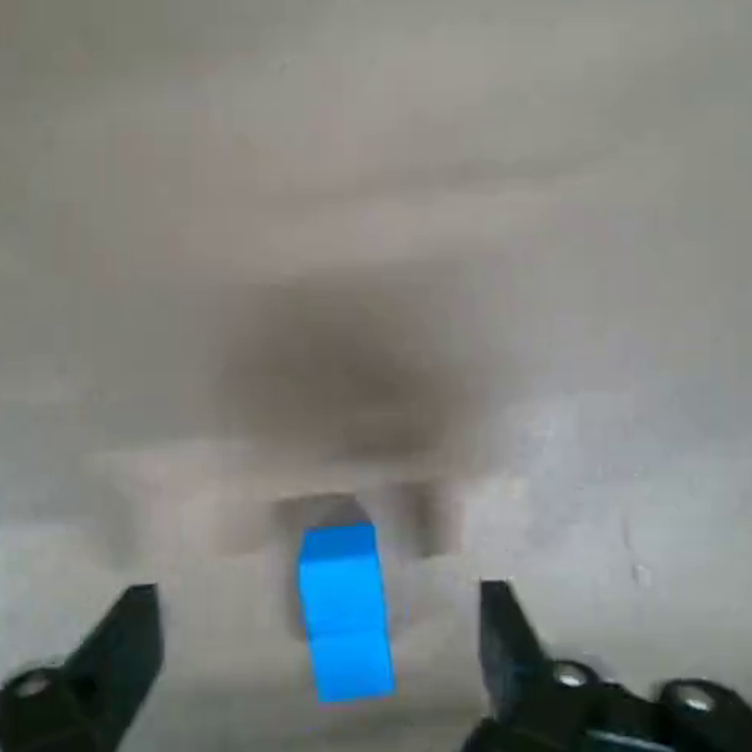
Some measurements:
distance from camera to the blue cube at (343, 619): 144 mm
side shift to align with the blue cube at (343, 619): right by 5 mm
